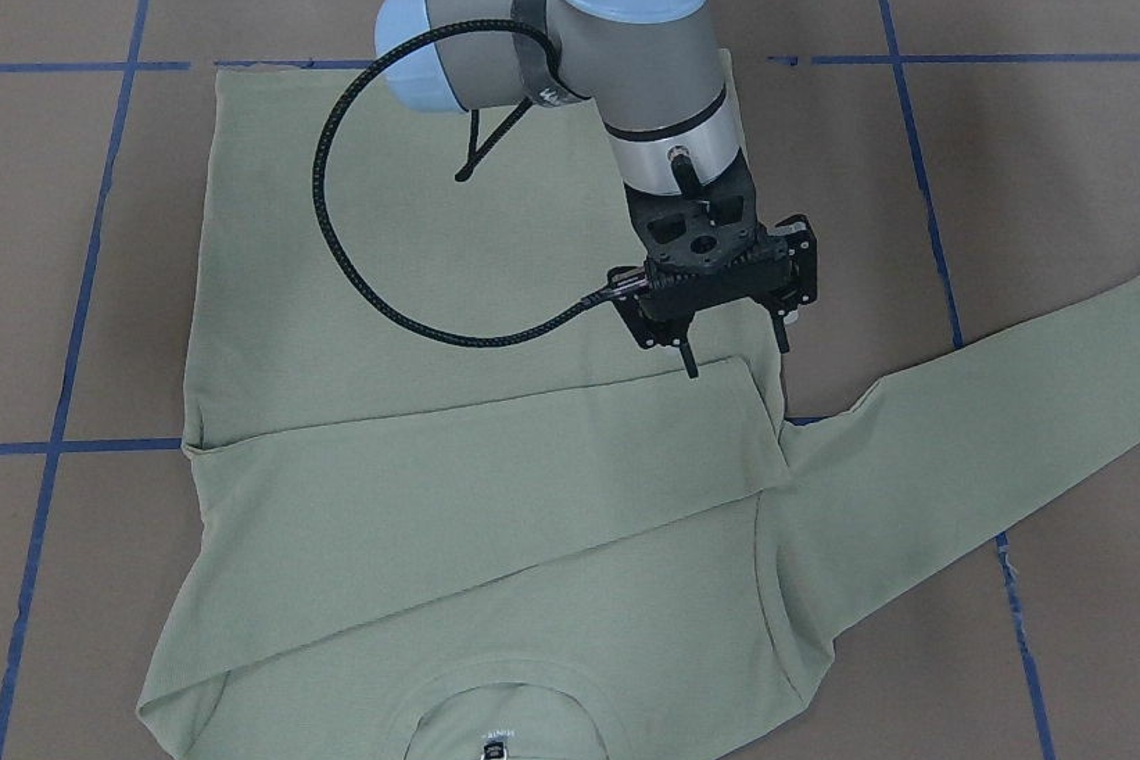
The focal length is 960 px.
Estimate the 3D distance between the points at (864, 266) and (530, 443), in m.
0.364
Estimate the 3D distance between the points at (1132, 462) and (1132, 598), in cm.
11.9
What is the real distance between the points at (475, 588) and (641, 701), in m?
0.157
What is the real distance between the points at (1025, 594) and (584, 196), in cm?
52.4
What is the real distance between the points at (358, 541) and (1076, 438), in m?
0.630
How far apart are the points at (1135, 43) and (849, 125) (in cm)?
35.6
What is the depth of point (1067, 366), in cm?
88.0
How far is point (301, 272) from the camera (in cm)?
87.5
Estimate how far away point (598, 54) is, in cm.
49.8
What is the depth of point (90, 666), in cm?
74.4
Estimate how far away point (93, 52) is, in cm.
97.9
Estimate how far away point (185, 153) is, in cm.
93.3
